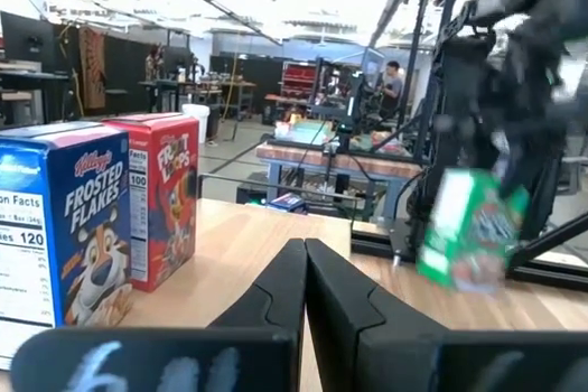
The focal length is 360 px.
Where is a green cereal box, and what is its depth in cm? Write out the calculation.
Pixel: (475, 223)
Endpoints: (455, 287), (490, 174)
Size in the image = sqrt((490 - 455)^2 + (287 - 174)^2) = 118 px
Real size: about 12.7 cm
Depth = focal length * real size / size in the image = 360 * 12.7 / 118 = 38.7 cm
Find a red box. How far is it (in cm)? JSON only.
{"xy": [164, 132], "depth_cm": 24.7}
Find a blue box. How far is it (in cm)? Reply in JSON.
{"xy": [44, 173], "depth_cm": 15.1}
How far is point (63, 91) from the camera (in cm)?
383.0
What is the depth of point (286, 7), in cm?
486.7
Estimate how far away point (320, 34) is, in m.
4.925
